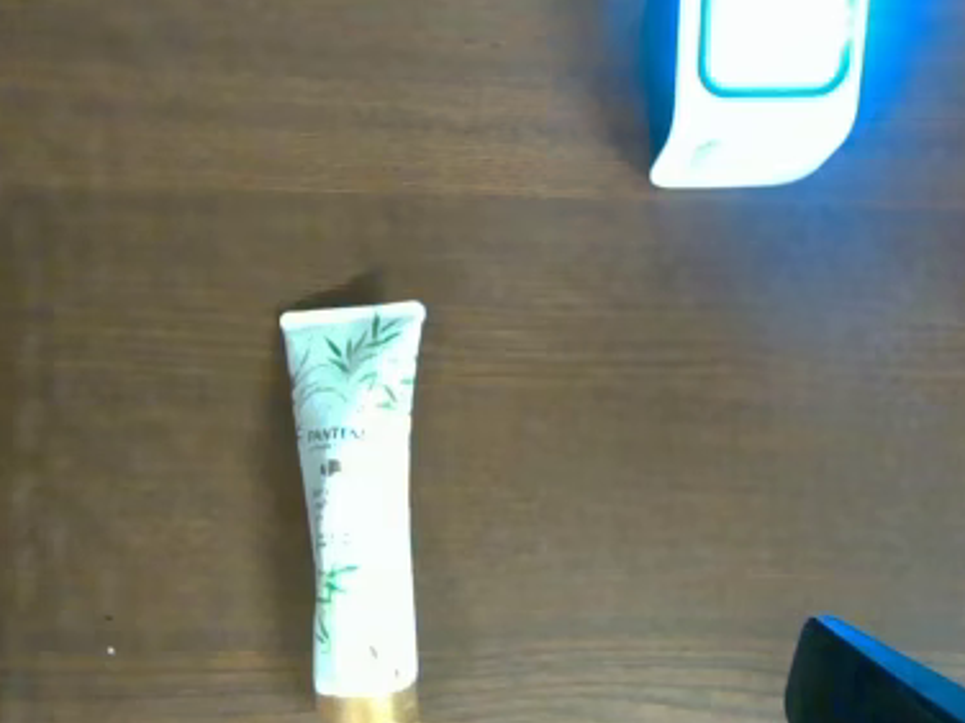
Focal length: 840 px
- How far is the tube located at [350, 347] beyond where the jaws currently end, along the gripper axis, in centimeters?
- 30.7 centimeters.
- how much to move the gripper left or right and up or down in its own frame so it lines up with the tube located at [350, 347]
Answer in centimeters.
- Left: 1.8 centimeters and down: 9.7 centimeters.
